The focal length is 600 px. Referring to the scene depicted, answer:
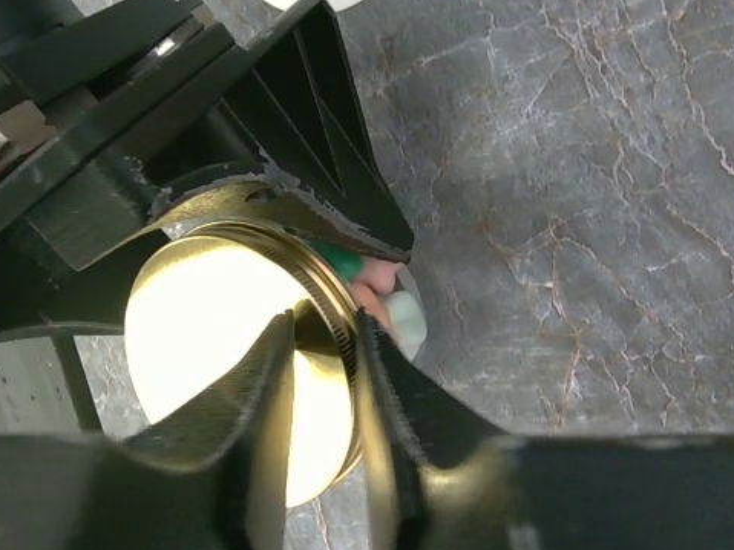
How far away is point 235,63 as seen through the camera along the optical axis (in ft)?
0.359

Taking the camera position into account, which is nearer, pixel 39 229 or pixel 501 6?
pixel 39 229

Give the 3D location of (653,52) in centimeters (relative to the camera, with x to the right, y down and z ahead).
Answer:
(7.3, -5.7, 15.4)

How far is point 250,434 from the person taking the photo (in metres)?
0.085

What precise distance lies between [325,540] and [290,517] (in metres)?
0.019

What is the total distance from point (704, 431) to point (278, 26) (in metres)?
0.158

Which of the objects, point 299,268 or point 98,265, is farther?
point 98,265

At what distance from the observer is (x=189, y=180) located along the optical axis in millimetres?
89

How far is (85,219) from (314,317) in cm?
7.1

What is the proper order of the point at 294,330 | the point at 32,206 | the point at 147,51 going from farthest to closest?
the point at 294,330 > the point at 147,51 > the point at 32,206

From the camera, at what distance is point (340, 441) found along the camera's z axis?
15.4cm

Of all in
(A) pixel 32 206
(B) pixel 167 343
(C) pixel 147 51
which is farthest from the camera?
(B) pixel 167 343

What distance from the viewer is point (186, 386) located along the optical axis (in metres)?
0.174

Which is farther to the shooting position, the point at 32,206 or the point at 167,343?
the point at 167,343

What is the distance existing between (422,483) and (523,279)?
0.134m

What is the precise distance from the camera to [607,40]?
0.158 m

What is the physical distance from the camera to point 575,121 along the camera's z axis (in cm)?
16.7

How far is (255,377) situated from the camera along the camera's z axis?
0.105m

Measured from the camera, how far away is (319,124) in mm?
150

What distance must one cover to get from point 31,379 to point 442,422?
333 millimetres

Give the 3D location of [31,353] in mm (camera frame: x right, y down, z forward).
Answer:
(-194, 45, 335)

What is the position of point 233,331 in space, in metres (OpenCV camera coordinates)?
(-0.036, 0.015, 0.159)

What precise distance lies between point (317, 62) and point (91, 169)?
0.095 metres
